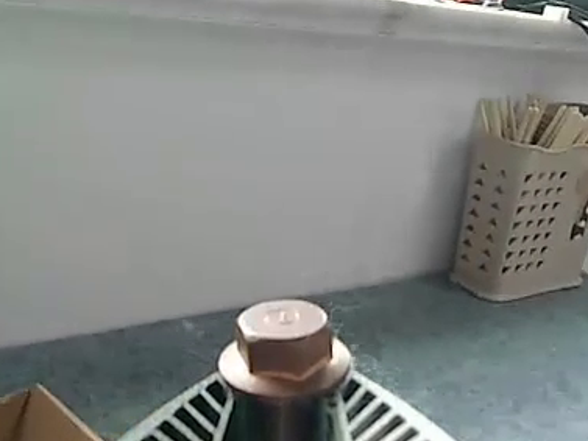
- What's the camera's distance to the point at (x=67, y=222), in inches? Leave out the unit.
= 19.8
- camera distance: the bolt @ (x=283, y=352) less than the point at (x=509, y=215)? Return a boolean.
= true
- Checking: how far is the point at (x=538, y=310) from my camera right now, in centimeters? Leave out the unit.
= 67.6
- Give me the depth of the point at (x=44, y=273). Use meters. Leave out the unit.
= 0.507
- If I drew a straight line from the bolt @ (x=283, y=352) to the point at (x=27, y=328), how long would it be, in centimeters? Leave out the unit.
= 44.5
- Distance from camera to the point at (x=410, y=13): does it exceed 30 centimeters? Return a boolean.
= true
